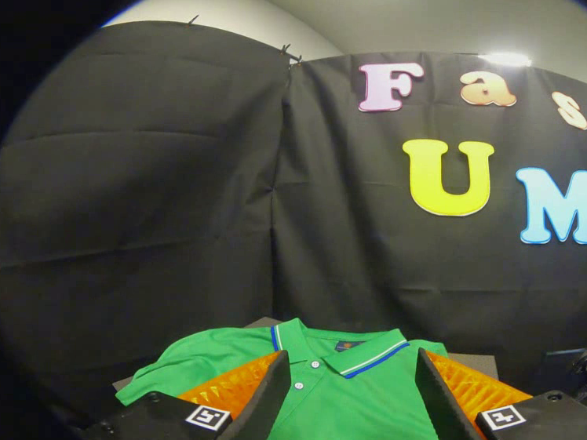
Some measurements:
depth of the surface at column 308, row 362
Use cm. A rough figure will do. Leave out the unit. 25
Give the depth of the collar at column 340, row 349 relative to the camera. Use cm. A rough figure will do. Leave out the unit. 28
What depth would a depth sensor at the camera report for the green polo shirt at column 352, row 431? Use cm. A rough figure will do. Leave out the unit. 13
How far away does the surface at column 298, row 216 sit from the point where this was shot? Use cm. A rough figure will do. Leave out the unit. 90
distance from the green polo shirt at column 352, row 431 to the collar at column 340, row 349? Use cm. A rough figure will do. Leave out the unit. 15
